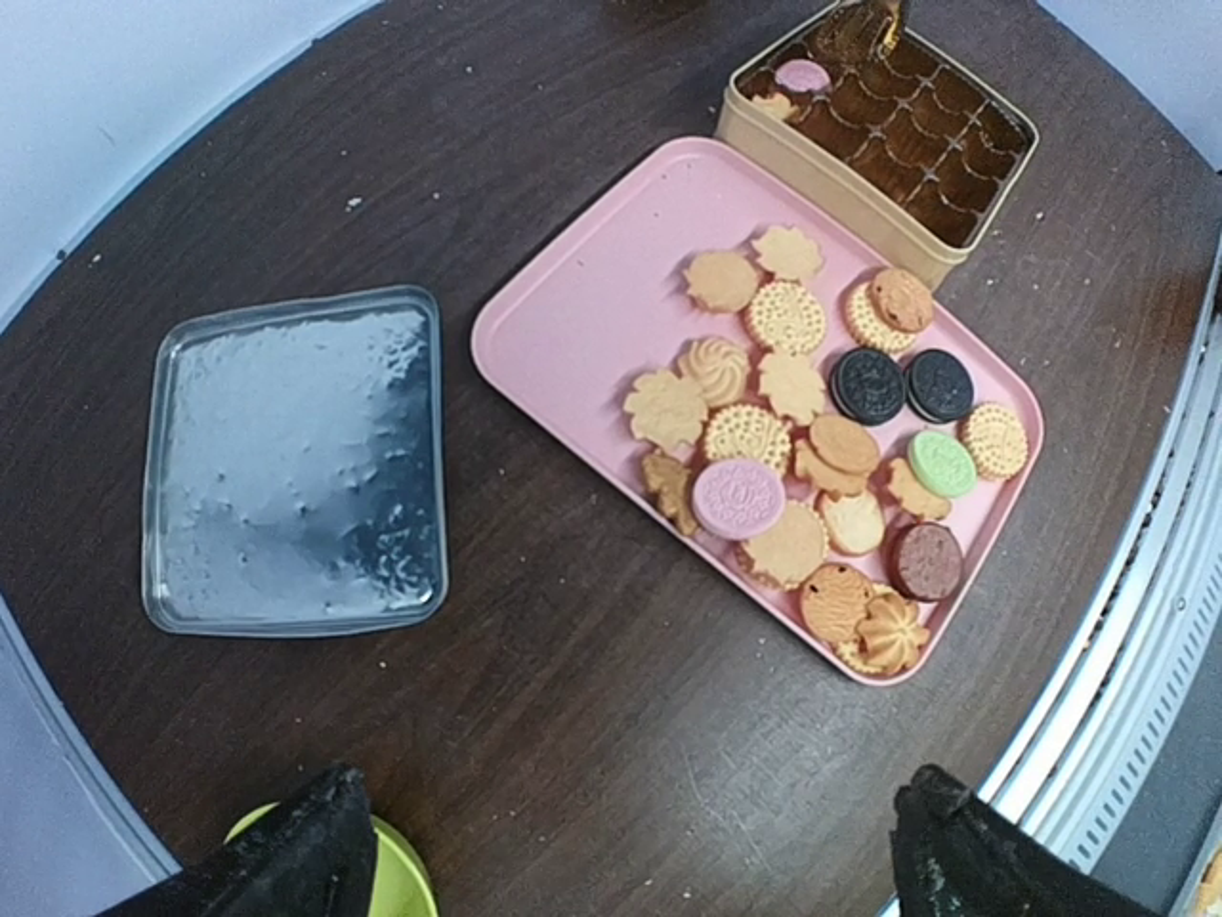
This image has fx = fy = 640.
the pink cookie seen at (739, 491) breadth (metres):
0.045
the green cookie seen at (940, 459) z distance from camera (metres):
0.334
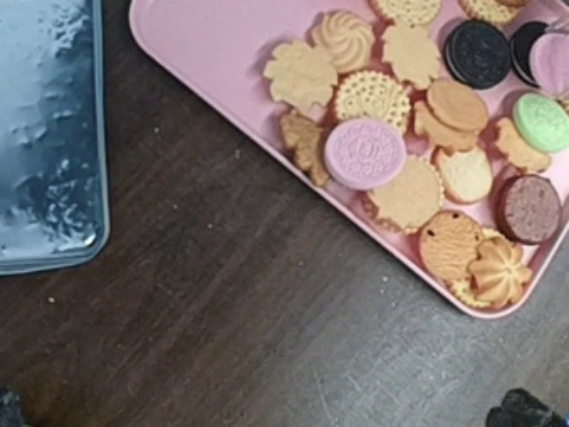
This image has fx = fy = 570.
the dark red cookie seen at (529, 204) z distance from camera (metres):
0.315
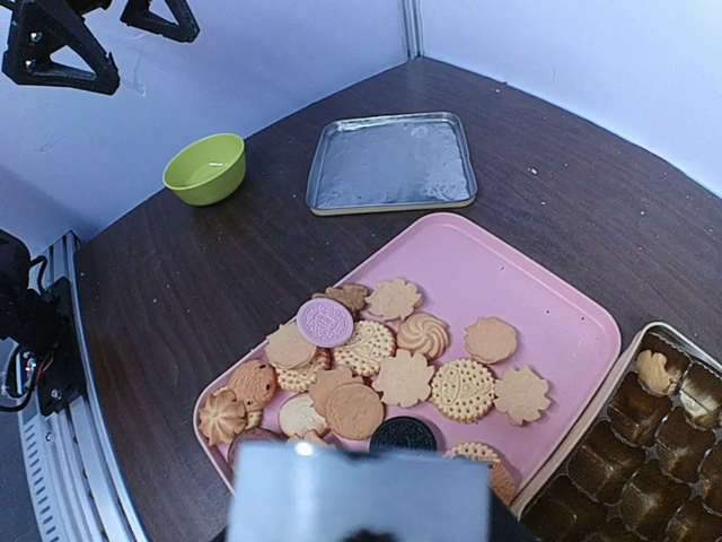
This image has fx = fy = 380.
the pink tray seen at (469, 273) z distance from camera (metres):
0.332
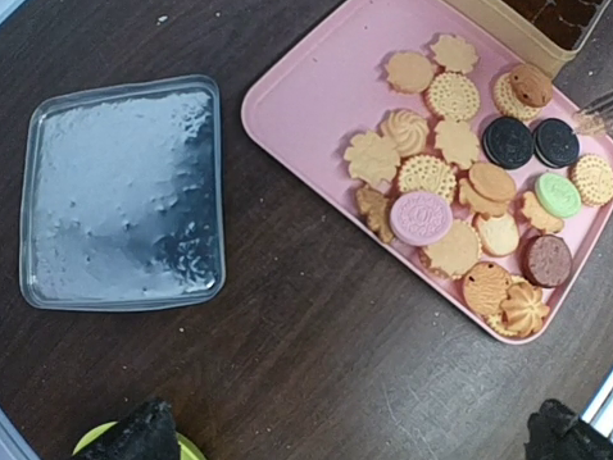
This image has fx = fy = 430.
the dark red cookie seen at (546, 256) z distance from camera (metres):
0.319
